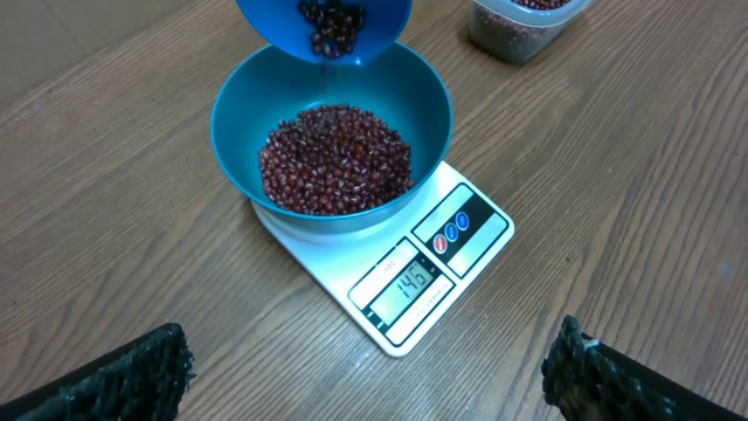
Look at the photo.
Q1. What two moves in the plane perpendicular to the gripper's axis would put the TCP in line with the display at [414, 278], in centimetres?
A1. The sideways and vertical offset from the gripper's axis to the display at [414, 278] is 3.1 centimetres right and 10.6 centimetres down.

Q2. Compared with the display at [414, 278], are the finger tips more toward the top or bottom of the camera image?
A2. The finger tips are nearer the bottom of the camera image than the display at [414, 278].

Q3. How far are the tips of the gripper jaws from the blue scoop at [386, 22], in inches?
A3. About 7.1 inches.

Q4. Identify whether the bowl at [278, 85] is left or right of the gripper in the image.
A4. Looks like left.

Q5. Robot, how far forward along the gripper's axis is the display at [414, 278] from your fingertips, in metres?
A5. Something like 0.174 metres.

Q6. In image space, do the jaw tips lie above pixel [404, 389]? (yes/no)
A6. Yes.

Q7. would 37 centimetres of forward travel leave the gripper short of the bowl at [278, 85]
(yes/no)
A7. no

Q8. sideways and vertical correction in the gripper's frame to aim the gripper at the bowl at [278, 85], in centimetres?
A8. The sideways and vertical offset from the gripper's axis to the bowl at [278, 85] is 8.0 centimetres left and 2.7 centimetres up.

